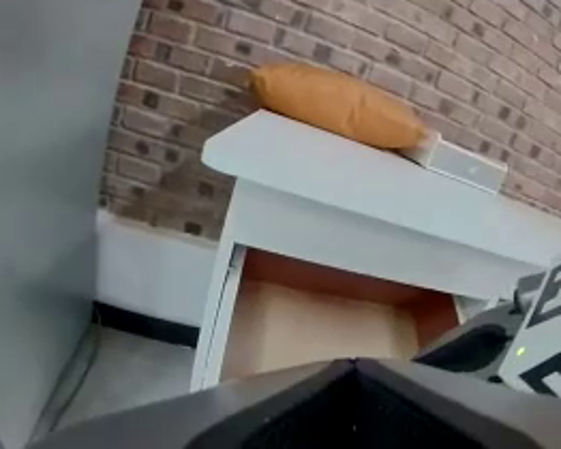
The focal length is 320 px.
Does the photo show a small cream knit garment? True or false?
false
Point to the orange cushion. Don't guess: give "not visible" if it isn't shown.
column 337, row 107
